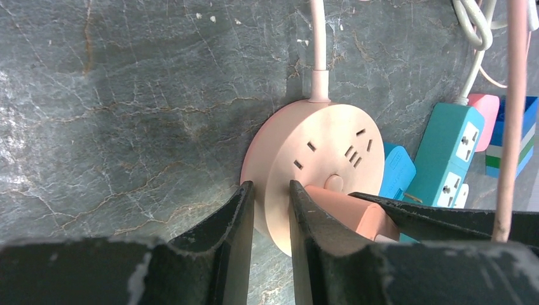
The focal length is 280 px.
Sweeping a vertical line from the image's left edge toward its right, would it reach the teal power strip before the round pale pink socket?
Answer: no
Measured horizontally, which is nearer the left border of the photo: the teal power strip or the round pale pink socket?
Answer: the round pale pink socket
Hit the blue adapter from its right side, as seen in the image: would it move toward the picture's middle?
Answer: yes
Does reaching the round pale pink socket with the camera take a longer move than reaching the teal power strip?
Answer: no
